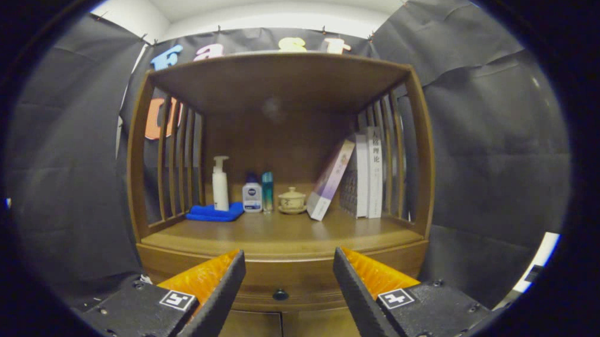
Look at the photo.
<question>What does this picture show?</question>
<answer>A two-jawed gripper with orange inner pads is in front of a wooden cabinet whose open shelf holds bottles, a lidded pot, books and a blue cloth, with dark sheeting around it.</answer>
<question>How far is the cream lidded ceramic cup near column 292, row 200 to the closed drawer near column 281, row 285? (in centimetres) Just the number.</question>
<answer>30.2</answer>
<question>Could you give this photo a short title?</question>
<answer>Gripper facing a wooden cabinet</answer>
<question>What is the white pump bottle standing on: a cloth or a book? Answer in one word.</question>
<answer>Cloth</answer>
